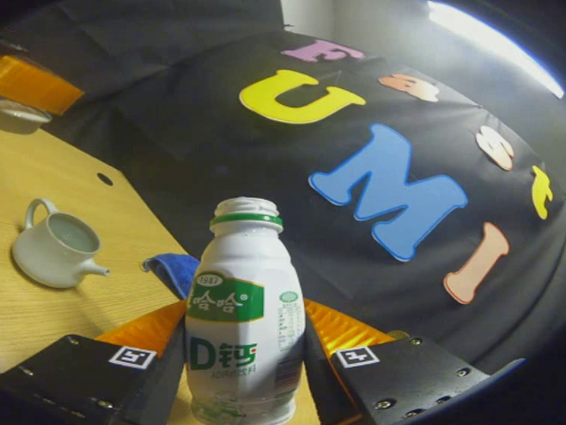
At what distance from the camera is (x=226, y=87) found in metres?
0.799

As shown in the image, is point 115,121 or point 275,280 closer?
point 275,280

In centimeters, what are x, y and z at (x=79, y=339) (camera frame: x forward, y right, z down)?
(5.9, -7.5, 5.5)

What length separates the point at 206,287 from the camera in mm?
103

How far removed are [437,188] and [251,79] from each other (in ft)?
2.468

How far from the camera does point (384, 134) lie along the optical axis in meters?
0.700

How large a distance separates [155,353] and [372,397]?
0.076 m

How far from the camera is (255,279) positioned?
104 millimetres

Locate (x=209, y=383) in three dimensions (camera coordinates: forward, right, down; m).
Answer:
(0.083, -0.028, 0.086)

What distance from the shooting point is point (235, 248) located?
112mm

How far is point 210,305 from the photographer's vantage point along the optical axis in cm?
9.8

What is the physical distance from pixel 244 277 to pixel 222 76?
942mm

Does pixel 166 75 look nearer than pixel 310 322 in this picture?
No

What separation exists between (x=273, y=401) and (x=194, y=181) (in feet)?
2.539

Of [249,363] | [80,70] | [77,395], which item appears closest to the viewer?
[77,395]

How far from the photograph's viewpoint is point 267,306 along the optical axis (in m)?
0.100

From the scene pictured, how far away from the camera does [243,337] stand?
9.1 cm

